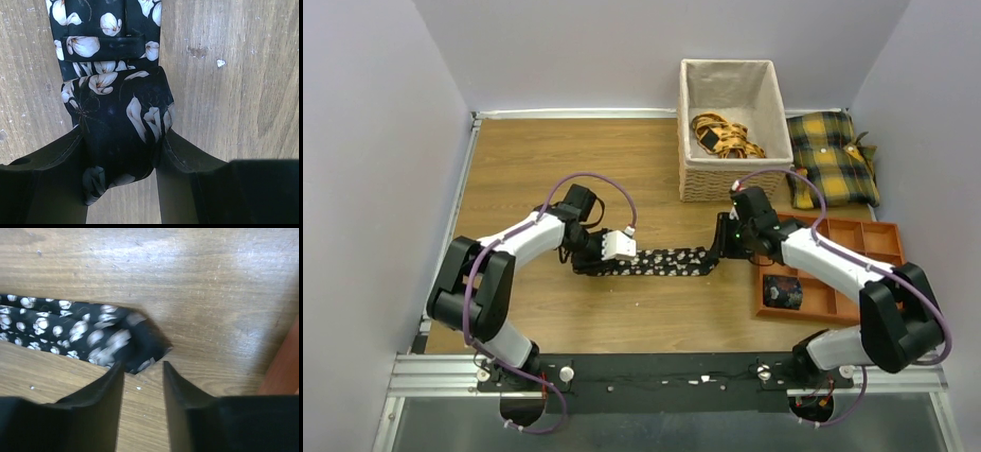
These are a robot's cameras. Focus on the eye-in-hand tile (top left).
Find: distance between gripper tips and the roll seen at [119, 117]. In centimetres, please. Roughly 5.3 cm.
